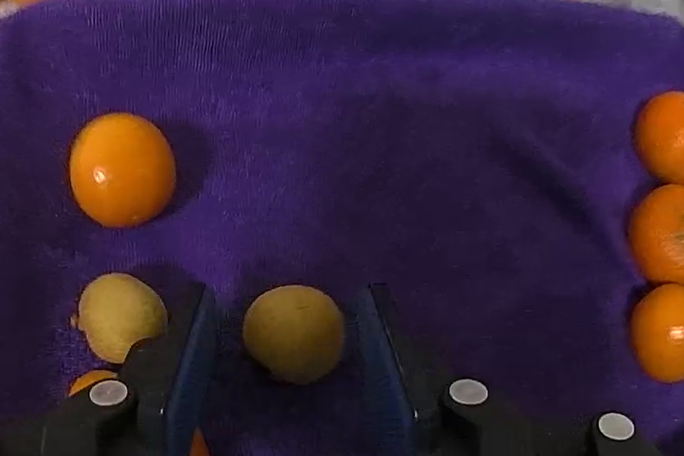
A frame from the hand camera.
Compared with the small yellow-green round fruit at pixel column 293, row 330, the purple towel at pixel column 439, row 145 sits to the right in the photo.
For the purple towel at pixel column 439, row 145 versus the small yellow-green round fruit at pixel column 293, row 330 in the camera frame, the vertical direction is up.
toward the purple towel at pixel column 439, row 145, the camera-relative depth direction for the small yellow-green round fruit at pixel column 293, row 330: farther
